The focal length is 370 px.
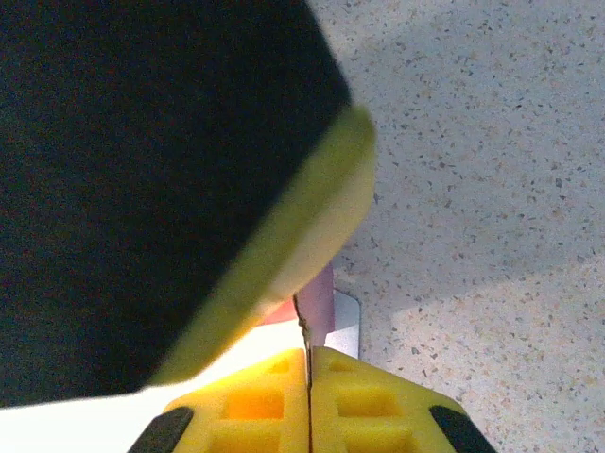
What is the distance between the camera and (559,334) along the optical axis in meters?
0.18

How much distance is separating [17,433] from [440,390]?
0.24 metres

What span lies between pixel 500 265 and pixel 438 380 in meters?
0.07

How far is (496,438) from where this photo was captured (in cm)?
18.2

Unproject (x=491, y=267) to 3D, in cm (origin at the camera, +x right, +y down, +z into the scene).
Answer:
(9.6, 1.9, 18.9)

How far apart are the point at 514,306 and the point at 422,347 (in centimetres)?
5.1

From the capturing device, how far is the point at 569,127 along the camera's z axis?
0.622 ft

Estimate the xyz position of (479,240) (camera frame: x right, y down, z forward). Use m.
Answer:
(0.091, 0.005, 0.190)

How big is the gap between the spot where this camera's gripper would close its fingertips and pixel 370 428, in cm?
3.7

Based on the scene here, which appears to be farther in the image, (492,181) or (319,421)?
(492,181)

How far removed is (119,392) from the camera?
0.04 metres

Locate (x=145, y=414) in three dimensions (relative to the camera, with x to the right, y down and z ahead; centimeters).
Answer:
(-8.8, 10.2, 20.3)

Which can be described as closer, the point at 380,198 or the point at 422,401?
the point at 422,401

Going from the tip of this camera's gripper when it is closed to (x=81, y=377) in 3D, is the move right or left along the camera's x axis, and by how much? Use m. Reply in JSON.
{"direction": "left", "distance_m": 0.021}

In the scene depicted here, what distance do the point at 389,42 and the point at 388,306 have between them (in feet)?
0.47

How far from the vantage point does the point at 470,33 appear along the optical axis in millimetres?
199

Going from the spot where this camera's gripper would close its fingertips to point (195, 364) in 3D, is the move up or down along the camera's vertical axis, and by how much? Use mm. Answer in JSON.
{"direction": "up", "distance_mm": 20}

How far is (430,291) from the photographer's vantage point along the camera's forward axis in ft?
0.63

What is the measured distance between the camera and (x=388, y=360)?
191 millimetres

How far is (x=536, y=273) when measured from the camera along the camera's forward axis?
186mm

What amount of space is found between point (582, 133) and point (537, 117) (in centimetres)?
2.4

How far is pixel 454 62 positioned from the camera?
19.9 cm

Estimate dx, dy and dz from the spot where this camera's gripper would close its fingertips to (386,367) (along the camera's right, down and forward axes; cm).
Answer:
(4.1, 3.6, 9.8)

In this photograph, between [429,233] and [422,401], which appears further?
[429,233]

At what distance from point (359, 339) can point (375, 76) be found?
14.2cm
